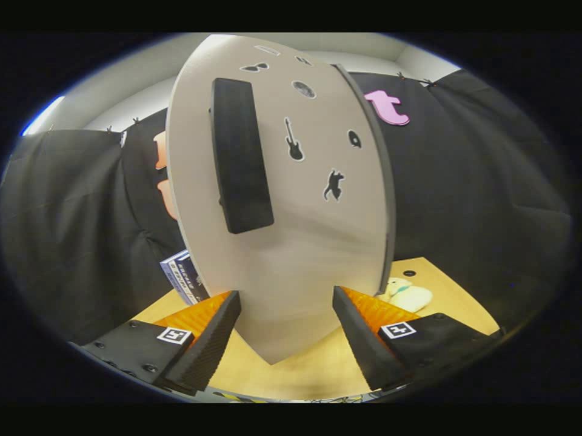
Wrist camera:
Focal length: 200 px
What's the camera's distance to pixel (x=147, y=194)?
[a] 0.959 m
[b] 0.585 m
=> a
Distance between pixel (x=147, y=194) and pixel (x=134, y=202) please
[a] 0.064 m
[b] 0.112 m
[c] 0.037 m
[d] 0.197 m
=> b
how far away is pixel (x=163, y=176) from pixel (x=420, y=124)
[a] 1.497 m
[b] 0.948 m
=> a
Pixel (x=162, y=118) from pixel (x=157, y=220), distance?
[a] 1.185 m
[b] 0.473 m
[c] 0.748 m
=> c
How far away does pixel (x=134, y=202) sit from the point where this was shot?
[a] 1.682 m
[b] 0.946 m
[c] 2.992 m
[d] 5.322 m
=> b
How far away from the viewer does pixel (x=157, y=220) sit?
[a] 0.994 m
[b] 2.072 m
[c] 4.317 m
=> a
